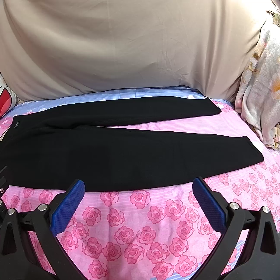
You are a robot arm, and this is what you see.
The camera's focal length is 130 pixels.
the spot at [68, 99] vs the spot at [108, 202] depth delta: 31.7 centimeters
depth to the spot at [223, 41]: 33.7 centimeters
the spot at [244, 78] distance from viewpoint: 41.8 centimeters
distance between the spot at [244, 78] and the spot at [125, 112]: 55.7 centimeters
